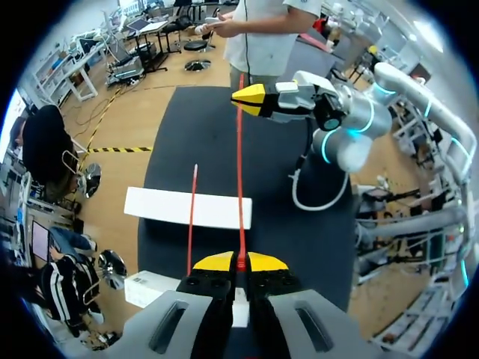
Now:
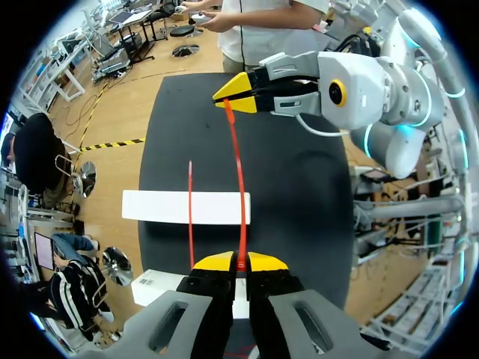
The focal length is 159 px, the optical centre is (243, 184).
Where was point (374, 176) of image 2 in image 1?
[377, 194]
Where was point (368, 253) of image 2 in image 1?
[369, 272]
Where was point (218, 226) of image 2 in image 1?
[218, 233]
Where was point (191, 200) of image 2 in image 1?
[194, 201]
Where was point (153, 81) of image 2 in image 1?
[165, 93]
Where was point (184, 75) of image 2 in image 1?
[195, 87]
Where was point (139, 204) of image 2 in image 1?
[142, 201]
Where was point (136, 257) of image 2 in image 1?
[133, 260]
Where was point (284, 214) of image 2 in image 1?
[284, 225]
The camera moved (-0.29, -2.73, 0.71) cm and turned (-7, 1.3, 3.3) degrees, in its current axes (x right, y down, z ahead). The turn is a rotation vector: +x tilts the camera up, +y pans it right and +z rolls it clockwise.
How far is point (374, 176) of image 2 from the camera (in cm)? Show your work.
In image 1: (377, 194)
Lens distortion: too large to triangulate
Depth: about 90.3 cm
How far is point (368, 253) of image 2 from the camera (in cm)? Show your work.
In image 1: (369, 272)
Lens distortion: too large to triangulate
Depth: about 86.7 cm
